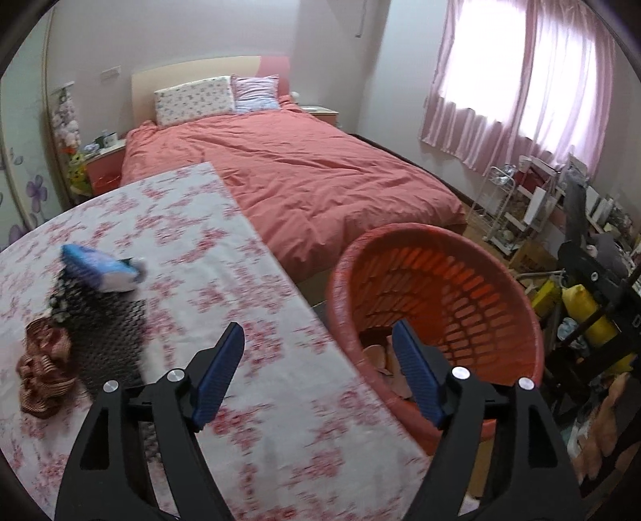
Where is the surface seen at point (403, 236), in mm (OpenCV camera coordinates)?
(114, -35, 323)

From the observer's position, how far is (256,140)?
1.276m

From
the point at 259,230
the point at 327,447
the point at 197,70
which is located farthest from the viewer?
the point at 197,70

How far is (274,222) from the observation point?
0.693m

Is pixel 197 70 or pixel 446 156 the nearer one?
pixel 197 70

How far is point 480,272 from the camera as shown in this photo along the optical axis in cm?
31.6

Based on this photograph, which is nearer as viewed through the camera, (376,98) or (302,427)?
(302,427)

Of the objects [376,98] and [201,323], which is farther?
[376,98]

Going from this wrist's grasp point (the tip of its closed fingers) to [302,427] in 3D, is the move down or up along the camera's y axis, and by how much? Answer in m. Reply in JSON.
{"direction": "down", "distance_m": 0.072}

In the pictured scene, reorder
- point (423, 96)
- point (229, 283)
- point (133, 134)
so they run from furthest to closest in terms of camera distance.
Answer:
point (423, 96) > point (133, 134) > point (229, 283)

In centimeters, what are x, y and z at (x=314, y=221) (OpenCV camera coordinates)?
(-1.4, -11.9, 72.4)

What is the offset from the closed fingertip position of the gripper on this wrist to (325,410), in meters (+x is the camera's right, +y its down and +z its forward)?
(0.004, 0.064, 0.014)

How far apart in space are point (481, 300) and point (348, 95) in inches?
122.03

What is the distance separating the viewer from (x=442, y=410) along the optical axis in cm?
5.9

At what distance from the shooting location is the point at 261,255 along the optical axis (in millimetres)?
241

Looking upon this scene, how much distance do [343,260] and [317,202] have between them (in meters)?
0.564

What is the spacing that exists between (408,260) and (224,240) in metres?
0.260

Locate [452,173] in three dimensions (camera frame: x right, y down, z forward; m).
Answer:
(1.376, -0.917, 2.186)

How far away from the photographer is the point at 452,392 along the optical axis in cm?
6.4

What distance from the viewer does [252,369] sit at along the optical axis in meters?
0.159

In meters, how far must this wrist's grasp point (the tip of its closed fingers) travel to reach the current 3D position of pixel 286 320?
0.068

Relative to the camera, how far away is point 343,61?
218.0 cm

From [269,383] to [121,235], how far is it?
0.837 feet

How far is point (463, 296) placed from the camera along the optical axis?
1.149 feet

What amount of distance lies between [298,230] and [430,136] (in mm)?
2280

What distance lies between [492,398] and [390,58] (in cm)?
328.9

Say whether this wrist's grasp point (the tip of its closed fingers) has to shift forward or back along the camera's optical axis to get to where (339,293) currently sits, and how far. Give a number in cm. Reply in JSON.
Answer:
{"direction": "forward", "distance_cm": 9.8}
